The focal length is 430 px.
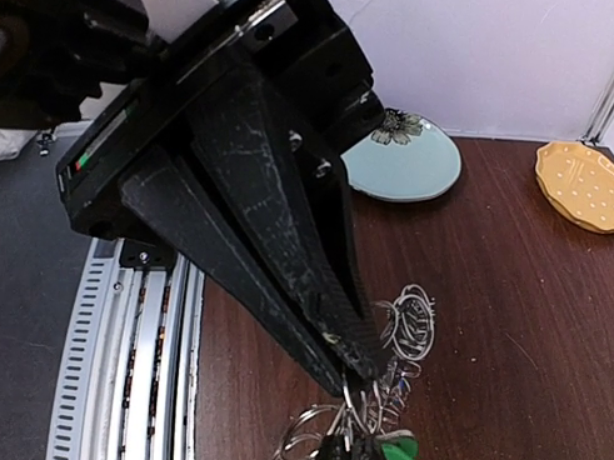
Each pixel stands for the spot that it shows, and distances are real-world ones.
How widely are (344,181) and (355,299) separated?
42mm

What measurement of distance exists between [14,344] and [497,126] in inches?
32.13

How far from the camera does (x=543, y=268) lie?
1.593 feet

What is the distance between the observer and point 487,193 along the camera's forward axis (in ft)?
1.852

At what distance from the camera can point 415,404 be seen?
0.384 metres

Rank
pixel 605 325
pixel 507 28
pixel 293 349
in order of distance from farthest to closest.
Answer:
pixel 507 28
pixel 605 325
pixel 293 349

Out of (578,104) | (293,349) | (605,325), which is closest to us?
(293,349)

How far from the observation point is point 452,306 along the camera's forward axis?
453mm

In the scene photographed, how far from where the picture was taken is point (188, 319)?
439mm

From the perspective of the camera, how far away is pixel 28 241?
49.0 centimetres

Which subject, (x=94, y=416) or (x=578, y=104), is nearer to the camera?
(x=94, y=416)

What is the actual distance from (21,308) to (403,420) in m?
0.449

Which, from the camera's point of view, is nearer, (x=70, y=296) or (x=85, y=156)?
(x=85, y=156)

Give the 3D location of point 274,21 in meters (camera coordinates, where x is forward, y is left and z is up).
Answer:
(0.107, 0.010, 0.057)

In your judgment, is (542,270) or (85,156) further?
(542,270)

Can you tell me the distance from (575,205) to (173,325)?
0.568 meters

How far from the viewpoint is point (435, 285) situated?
0.469m

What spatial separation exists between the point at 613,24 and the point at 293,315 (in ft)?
2.507

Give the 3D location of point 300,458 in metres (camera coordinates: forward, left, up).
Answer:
(0.353, 0.009, -0.210)

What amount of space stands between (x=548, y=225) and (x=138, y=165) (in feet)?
1.876

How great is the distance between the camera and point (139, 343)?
0.418 m

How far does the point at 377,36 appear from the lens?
0.581 metres

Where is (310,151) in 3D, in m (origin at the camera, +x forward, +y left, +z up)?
(0.119, -0.001, 0.022)
